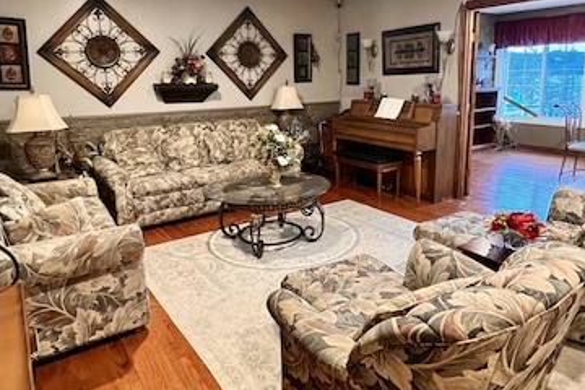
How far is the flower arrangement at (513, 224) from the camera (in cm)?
233.4
